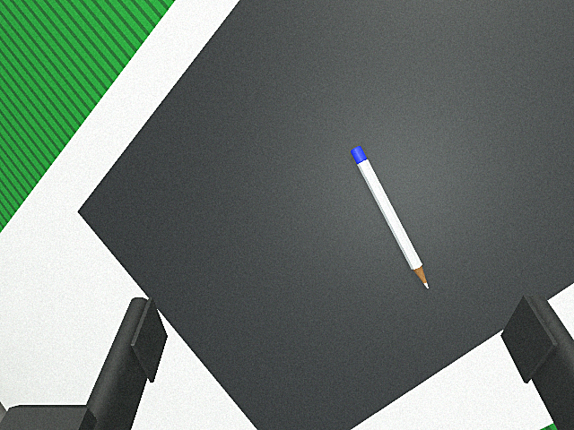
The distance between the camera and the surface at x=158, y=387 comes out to 459 mm.
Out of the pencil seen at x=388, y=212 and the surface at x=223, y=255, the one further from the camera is the surface at x=223, y=255.
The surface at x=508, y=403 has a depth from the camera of 340 mm.
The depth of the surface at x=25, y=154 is 1715 mm.
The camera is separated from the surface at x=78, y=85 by 1576 mm.
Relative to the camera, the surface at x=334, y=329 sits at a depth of 380 mm.
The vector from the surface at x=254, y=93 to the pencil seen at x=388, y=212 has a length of 178 mm.
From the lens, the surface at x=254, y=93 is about 372 mm away.
